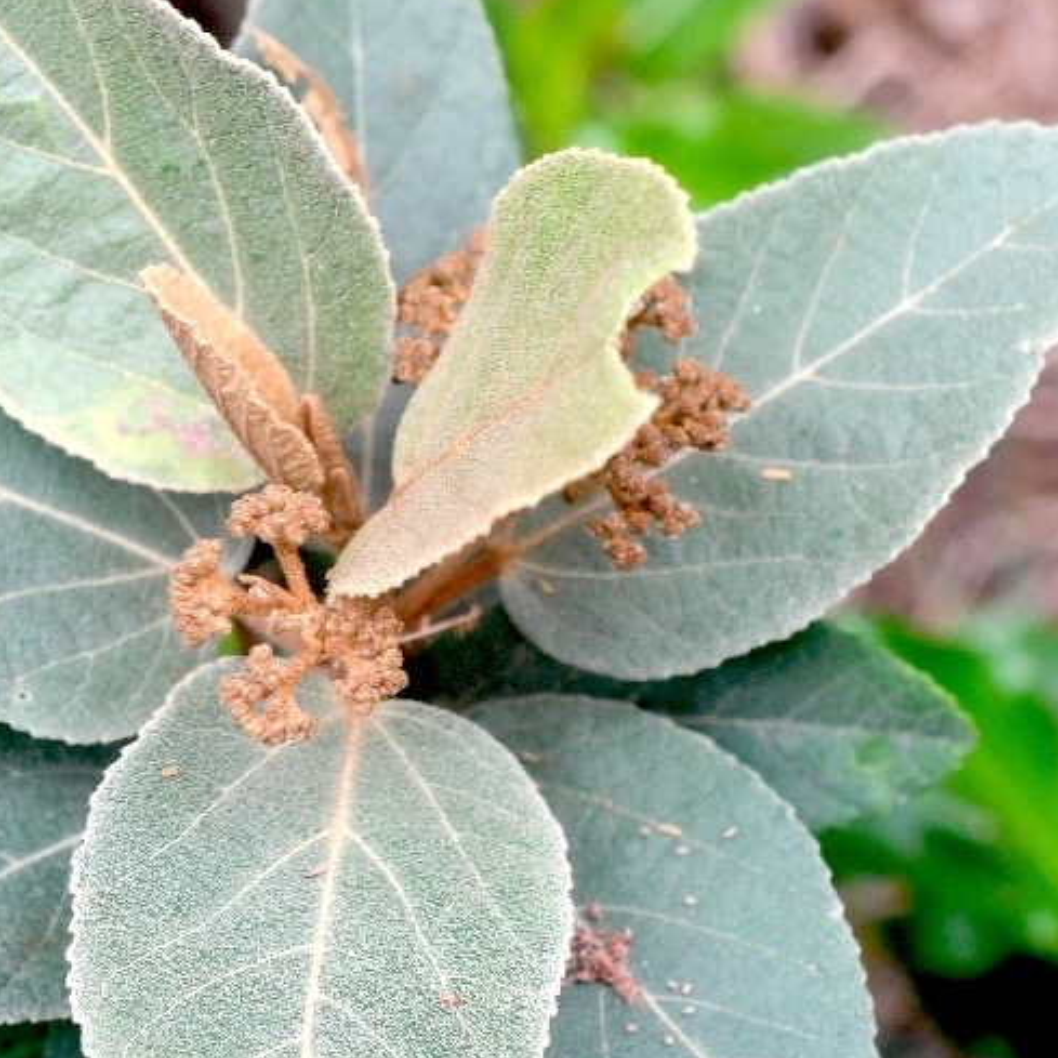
Between the rosette of leaves located at 87,591 and the young curled leaf located at 529,360, how far is it, in inches?
Answer: 2.4
From point 312,306, how far is the brown flower bud cluster located at 660,435, in inches?
Answer: 1.5
Quick one: depth of the brown flower bud cluster located at 660,435, in inches?
Answer: 10.4
Give me the depth of the rosette of leaves located at 87,591. I need it in inches.
Answer: 10.8
What's the distance between point 42,40 and point 788,236, in inches?
Answer: 3.3
Compute the depth of the young curled leaf located at 529,360 in camera coordinates. I need it in inches.
Answer: 9.6
What depth would a depth sensor at the camera report for point 301,955, in inches?
Answer: 10.0
